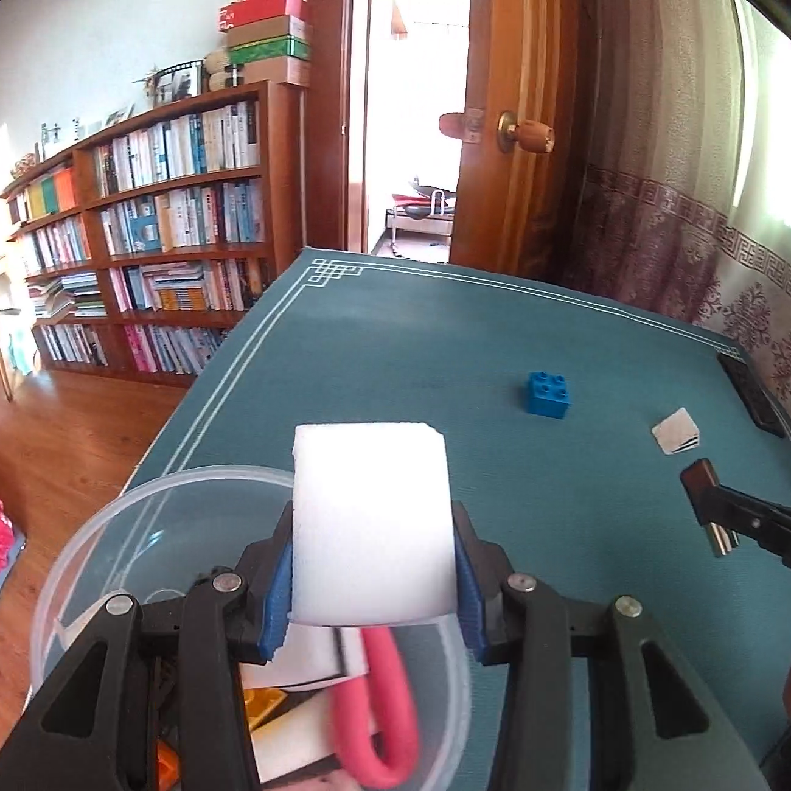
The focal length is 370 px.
[request] Which half, top or bottom, does the blue toy brick at 547,397 occupy after the frame is given a three-quarter turn anticlockwise?
[reply] bottom
[request] Should I tell a person facing the camera to turn to their right from the blue toy brick at 547,397 to find the white sponge at 372,495?
[reply] yes
[request] Which of the blue toy brick at 547,397 or the white sponge at 372,495 could the wrist camera touch with a longer straight move?
[reply] the blue toy brick
